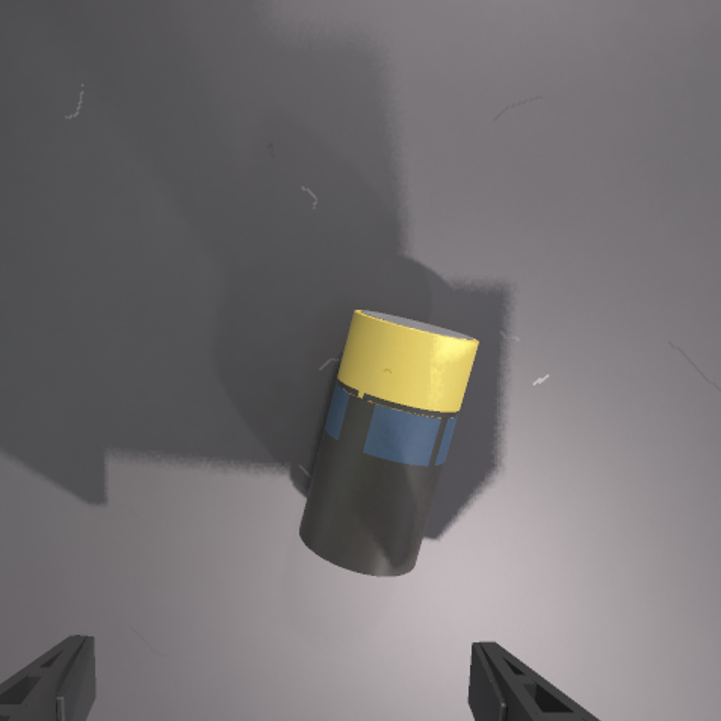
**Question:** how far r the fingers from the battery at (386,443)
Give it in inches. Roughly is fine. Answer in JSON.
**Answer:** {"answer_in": 2}

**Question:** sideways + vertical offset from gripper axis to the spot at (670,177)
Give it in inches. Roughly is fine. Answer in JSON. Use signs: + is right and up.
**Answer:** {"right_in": 3, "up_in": 4}

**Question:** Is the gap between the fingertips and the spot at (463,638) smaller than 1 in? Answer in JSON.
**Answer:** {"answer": false}

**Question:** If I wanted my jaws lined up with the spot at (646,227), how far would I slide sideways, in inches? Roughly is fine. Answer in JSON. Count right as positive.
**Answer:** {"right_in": 3}

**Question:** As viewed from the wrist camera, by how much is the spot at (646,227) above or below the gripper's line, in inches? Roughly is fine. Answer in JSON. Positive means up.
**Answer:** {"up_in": 3}

